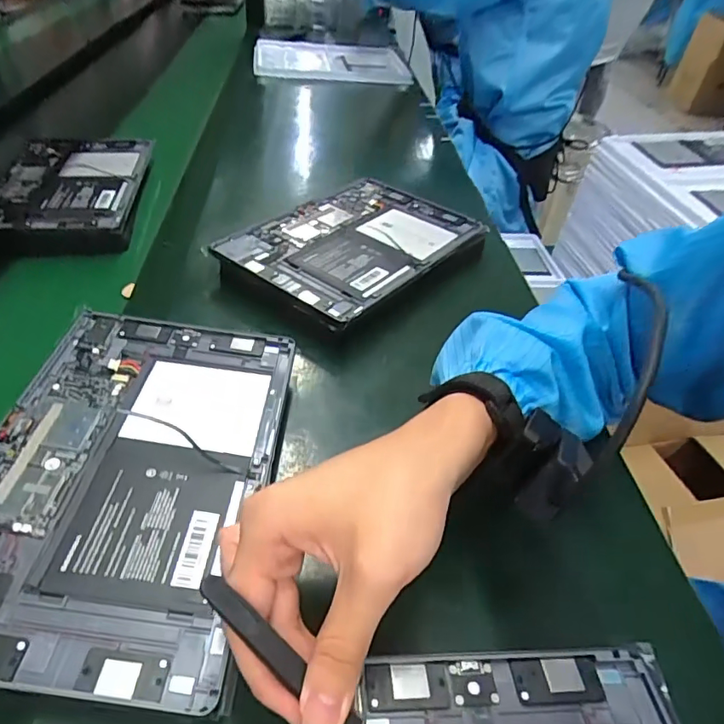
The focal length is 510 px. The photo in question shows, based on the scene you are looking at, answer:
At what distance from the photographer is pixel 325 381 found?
390mm

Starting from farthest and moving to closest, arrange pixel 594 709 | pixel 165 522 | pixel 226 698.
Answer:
1. pixel 165 522
2. pixel 594 709
3. pixel 226 698

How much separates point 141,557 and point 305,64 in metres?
1.352

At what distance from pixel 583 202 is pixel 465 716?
0.920 m

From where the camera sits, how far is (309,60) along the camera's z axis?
50.97 inches

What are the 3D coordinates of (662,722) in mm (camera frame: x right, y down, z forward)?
(133, 161, 230)

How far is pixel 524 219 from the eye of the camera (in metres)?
1.253

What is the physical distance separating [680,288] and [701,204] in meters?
0.569

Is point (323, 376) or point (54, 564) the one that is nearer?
point (54, 564)

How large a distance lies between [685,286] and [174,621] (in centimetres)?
32.7

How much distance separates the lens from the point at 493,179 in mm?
1155

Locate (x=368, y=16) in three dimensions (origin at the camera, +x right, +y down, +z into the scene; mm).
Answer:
(15, -1184, 1840)

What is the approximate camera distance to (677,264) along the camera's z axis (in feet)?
0.995

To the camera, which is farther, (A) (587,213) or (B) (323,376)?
(A) (587,213)

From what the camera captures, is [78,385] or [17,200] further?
[17,200]

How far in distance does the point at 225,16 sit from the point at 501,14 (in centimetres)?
97.5

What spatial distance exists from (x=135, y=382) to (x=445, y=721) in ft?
0.884

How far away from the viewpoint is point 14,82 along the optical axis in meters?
1.362

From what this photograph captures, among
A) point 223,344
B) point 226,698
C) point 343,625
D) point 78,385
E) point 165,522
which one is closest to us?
point 343,625

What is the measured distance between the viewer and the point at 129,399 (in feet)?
1.083

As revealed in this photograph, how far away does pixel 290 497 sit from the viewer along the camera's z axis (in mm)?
199

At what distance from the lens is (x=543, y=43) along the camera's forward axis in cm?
93.4

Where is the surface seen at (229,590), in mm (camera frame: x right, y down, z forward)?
(-51, 89, 189)
